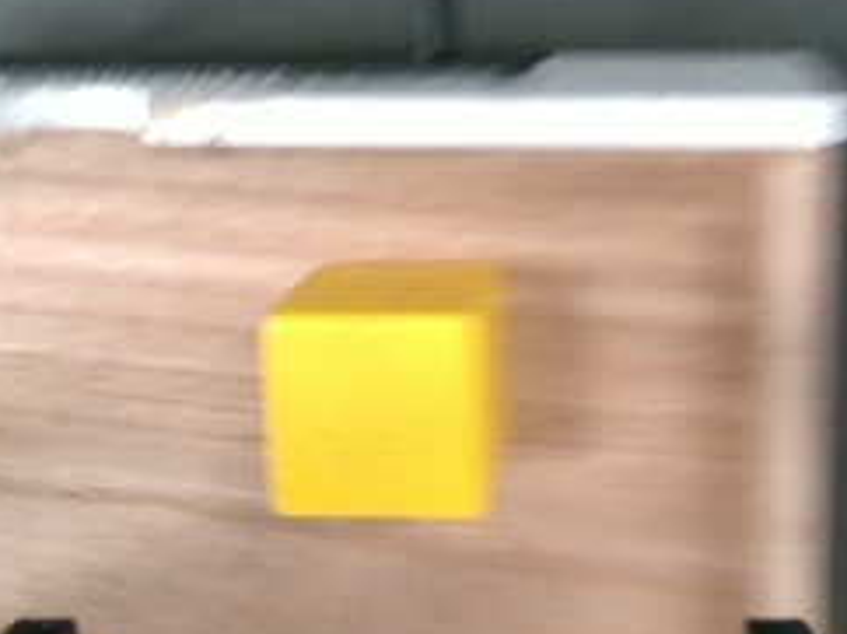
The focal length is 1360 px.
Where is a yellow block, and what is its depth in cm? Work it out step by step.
Location: (379, 352)
Edge pixels: (383, 264), (383, 516)
Apparent size = 516 - 264 = 252 px
Real size: about 5.8 cm
Distance = focal length * real size / apparent size = 1360 * 5.8 / 252 = 31.3 cm
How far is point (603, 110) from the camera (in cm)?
25.7
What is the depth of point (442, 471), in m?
0.296
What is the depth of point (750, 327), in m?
0.326
